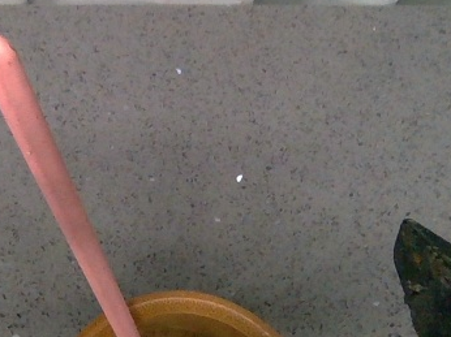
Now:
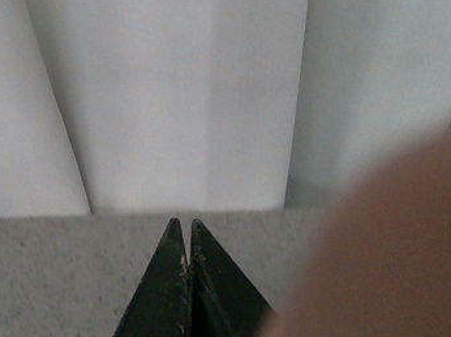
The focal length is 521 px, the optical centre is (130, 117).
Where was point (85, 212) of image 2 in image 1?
[21, 1]
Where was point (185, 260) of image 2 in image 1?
on the gripper
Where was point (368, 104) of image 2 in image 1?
out of view
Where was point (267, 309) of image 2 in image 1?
on the gripper
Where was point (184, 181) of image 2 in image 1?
out of view
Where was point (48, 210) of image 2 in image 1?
out of view
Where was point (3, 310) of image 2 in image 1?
out of view
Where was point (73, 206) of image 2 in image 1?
out of view
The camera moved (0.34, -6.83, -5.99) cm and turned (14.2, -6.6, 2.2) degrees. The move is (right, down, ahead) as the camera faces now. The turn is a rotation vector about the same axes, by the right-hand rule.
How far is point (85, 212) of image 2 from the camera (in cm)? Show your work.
In image 1: (21, 1)
Lens distortion: small
Corrected for the turn = (21, 1) rotated by (-14.2, 6.6, -2.2) degrees = (83, 136)
Shift in y = 136 - 212 = -76 px
Pixels from centre = 136 - 117 = 19 px
Depth = (focal length × move down - pixels from centre × move ahead) / shift = (521 × (-6.83) - 19 × (-5.99)) / (-76) = (-3558.43 - (-113.81)) / (-76) = -3444.62 / (-76) = 45.3 cm
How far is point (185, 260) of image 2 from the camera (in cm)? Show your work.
In image 1: it moves with the camera, so can't triangulate
Depth by eye ≈ 8.5 cm
